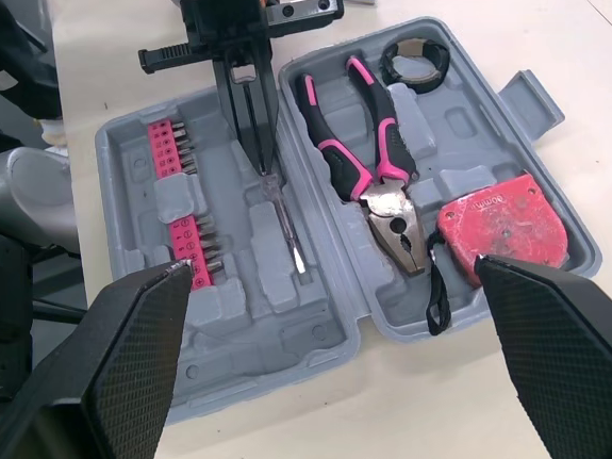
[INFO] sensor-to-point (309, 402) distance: 21.4 cm
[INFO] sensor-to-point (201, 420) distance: 21.4 cm
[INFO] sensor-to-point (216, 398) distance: 19.9 cm
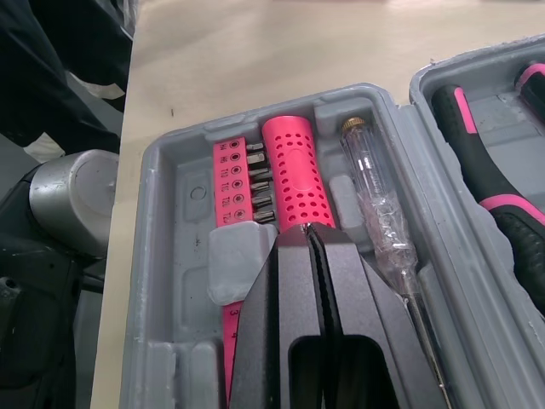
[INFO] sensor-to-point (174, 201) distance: 16.3 cm
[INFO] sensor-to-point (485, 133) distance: 14.2 cm
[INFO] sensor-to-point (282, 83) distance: 19.7 cm
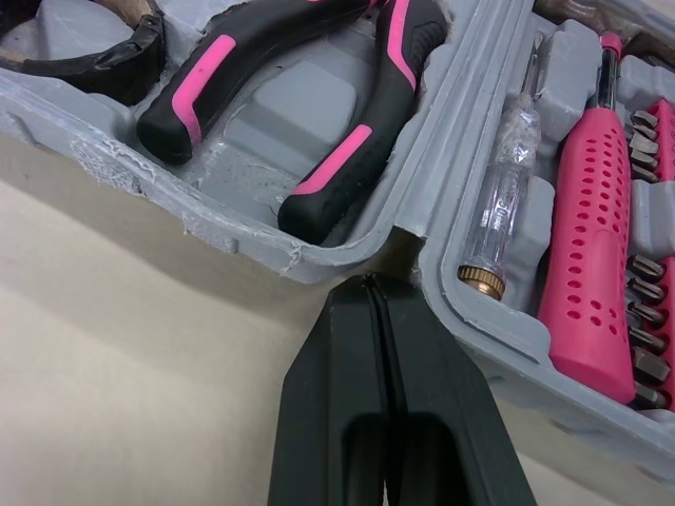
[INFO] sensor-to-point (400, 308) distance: 7.6 cm
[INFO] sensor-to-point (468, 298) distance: 8.6 cm
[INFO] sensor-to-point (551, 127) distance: 13.0 cm
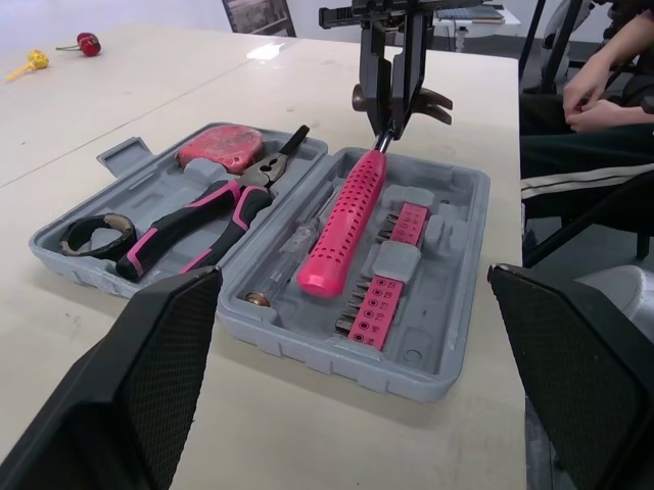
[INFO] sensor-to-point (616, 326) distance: 6.6 cm
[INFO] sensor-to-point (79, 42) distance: 63.5 cm
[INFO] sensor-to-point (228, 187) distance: 27.7 cm
